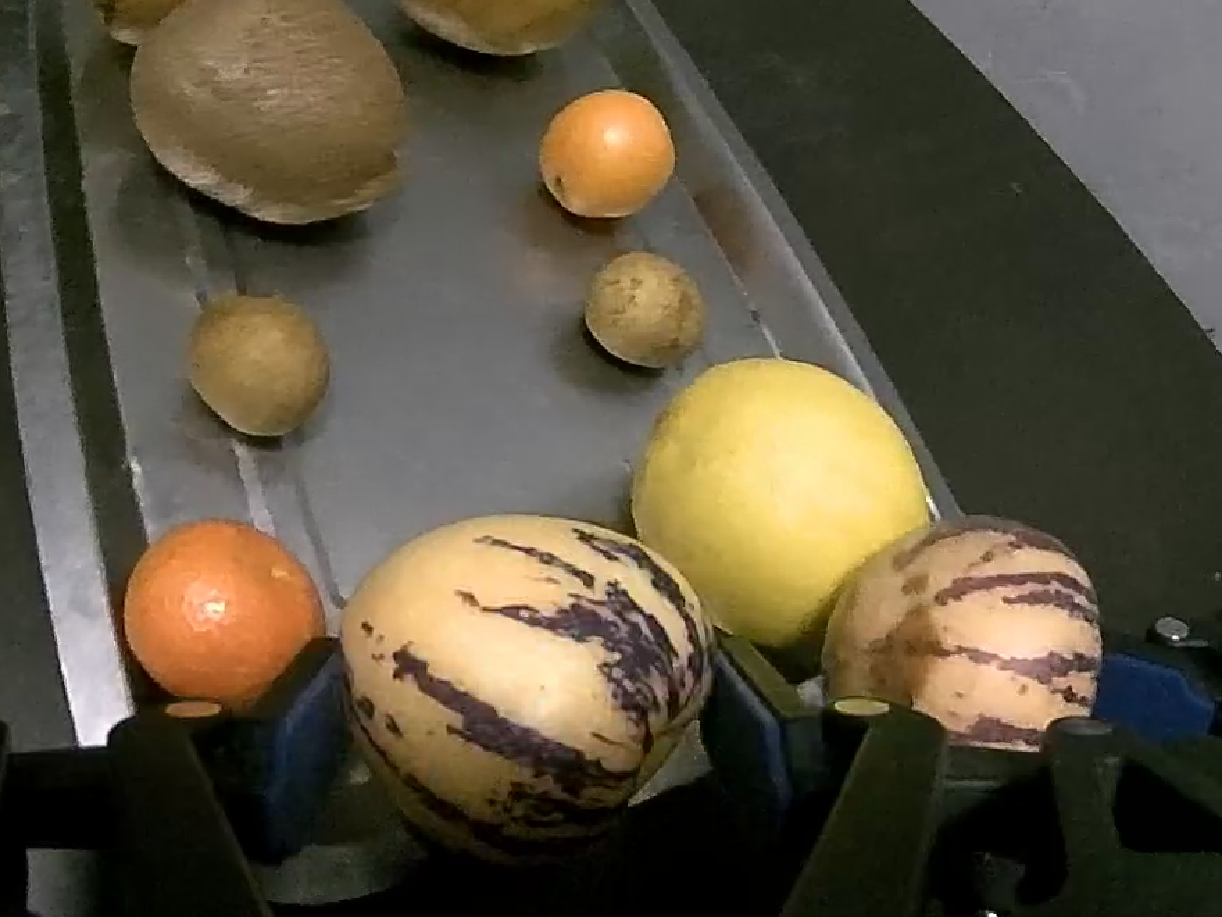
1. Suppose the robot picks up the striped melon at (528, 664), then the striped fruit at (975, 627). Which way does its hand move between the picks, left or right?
right
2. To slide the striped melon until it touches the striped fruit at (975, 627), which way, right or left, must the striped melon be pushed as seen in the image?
right
